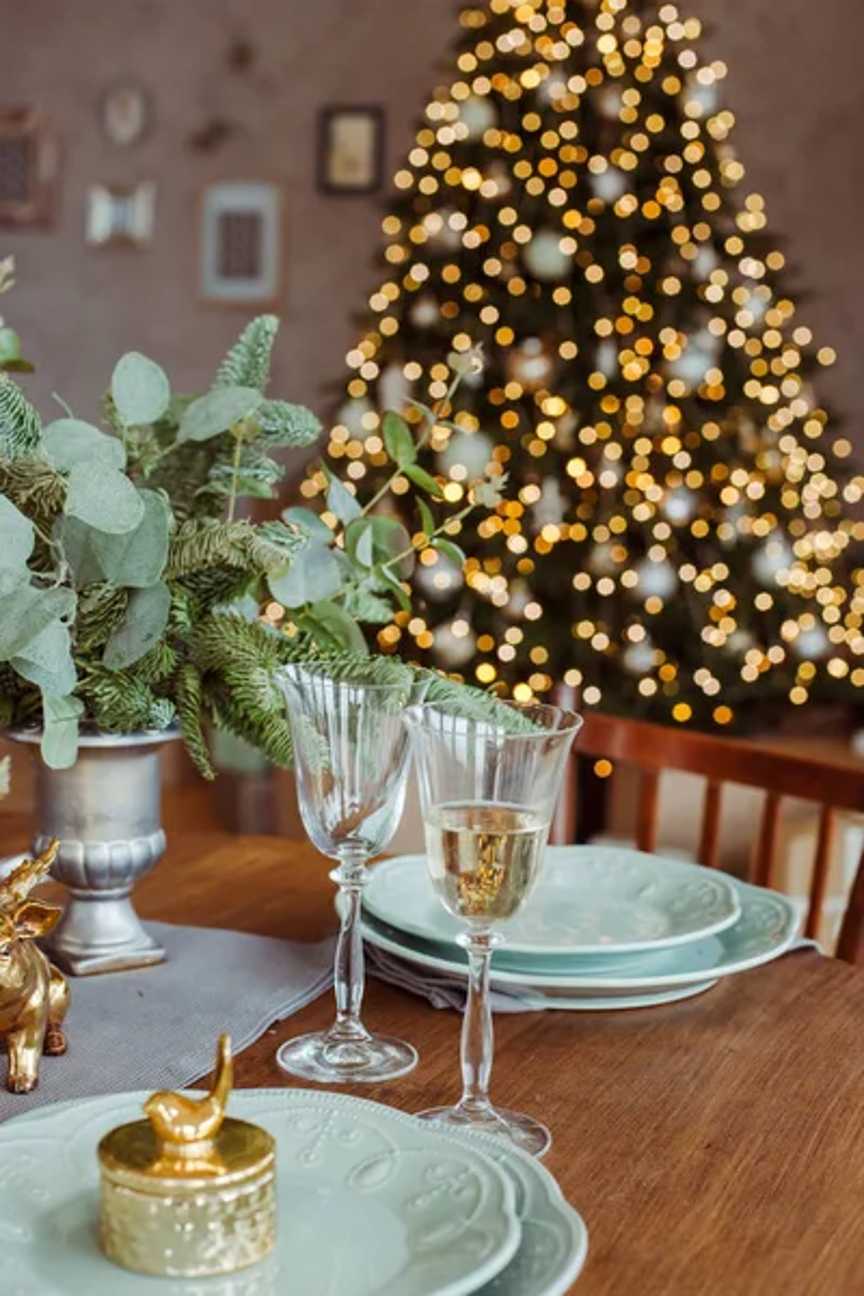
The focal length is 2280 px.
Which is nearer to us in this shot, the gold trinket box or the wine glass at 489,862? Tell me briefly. The gold trinket box is in front.
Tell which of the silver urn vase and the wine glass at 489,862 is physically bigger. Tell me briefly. The wine glass is the larger one.
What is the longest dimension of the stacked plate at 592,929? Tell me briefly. It measures roughly 1 foot.
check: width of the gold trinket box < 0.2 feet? No
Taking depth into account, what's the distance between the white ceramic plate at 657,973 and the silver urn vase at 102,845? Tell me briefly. About 1 foot apart.
